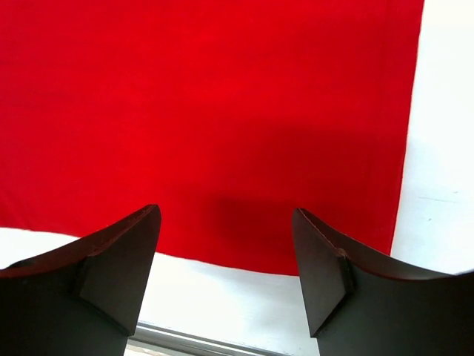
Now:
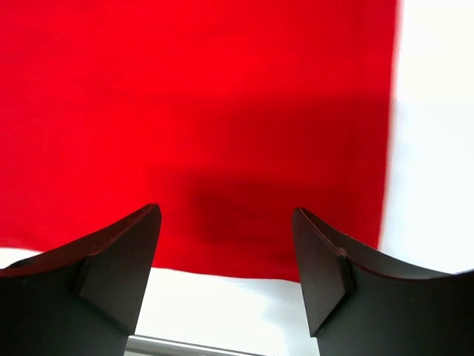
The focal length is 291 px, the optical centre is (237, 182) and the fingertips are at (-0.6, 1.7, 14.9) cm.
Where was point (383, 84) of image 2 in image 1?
[402, 117]
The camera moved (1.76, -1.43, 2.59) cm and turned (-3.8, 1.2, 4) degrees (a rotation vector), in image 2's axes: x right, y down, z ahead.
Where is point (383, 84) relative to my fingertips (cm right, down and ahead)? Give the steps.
In image 1: (402, 117)
Lens distortion: small
Without the rotation = (402, 117) rotated by (3.8, -1.2, -4) degrees = (391, 86)
Parallax in x = 391 − 383 = 8 px, too small to triangulate
Estimated depth ≈ 14.1 cm
Right of the camera = (x − centre x) × depth ÷ focal length = (383 − 237) × 14.1 ÷ 291 = 7.1 cm
Down from the camera = (y − centre y) × depth ÷ focal length = (84 − 182) × 14.1 ÷ 291 = -4.7 cm
From the fingertips = (right, down, depth) − fingertips = (7.1, -4.7, 14.1) − (-0.6, 1.7, 14.9) = (7.7, -6.4, -0.8) cm
Between the fingers? no
